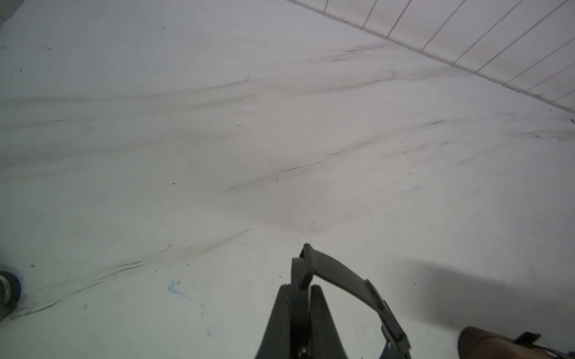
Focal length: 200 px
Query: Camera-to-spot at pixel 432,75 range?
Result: 14.7 inches
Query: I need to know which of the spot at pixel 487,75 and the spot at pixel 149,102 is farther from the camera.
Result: the spot at pixel 487,75
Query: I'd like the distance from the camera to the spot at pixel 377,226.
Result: 10.4 inches
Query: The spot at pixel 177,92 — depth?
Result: 10.7 inches
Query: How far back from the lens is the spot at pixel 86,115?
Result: 9.3 inches
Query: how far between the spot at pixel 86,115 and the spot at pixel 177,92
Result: 4.0 inches
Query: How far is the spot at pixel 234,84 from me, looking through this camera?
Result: 11.7 inches
